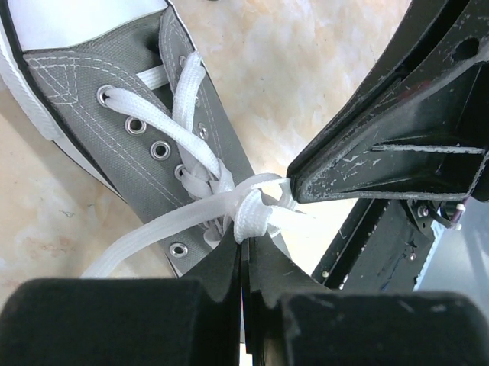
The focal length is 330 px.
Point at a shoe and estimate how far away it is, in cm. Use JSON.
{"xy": [97, 59], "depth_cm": 13.2}
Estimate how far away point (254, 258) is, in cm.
9.7
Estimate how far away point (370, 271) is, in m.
0.341
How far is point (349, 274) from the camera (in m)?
0.320
